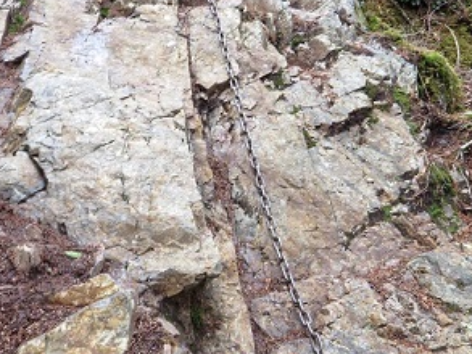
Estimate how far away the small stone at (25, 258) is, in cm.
334.2
